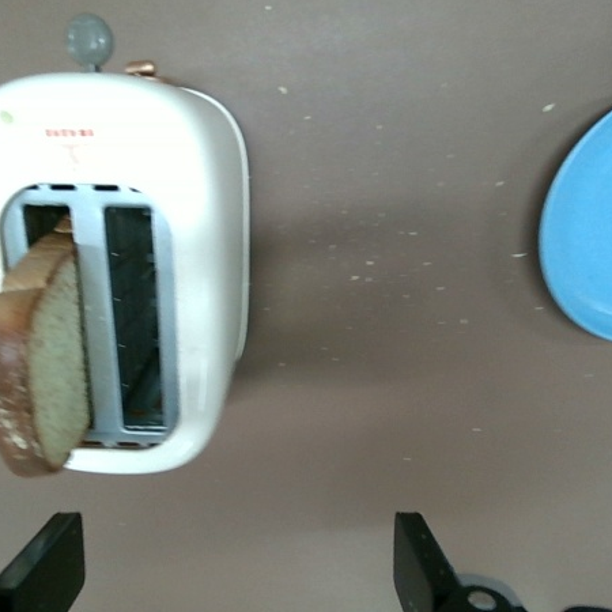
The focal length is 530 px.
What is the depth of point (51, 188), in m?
0.26
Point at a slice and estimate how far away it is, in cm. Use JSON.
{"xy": [31, 348], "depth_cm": 22.3}
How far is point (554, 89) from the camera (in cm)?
38.3
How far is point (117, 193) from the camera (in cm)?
26.1
